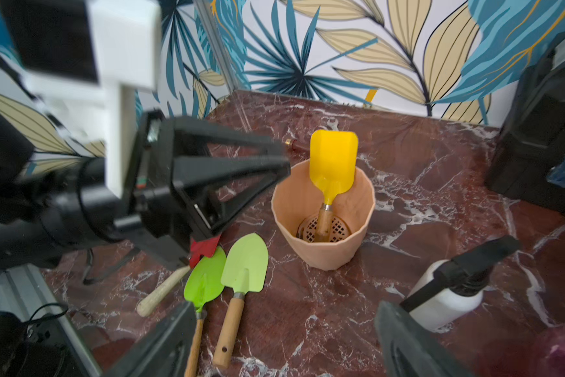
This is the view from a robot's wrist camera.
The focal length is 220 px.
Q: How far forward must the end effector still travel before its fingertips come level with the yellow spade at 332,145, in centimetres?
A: About 24 cm
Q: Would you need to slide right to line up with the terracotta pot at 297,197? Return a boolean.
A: True
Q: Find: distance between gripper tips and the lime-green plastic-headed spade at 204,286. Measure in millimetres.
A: About 311 mm
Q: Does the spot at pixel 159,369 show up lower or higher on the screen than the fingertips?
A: Lower
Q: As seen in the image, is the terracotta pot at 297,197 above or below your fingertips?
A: Above
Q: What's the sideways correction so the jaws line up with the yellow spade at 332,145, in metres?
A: Right: 0.07 m
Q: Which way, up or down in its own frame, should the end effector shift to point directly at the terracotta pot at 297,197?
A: Down
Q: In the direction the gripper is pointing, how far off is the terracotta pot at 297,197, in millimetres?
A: About 266 mm
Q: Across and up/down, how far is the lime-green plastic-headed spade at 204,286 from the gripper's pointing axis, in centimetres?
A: Left: 13 cm, down: 21 cm
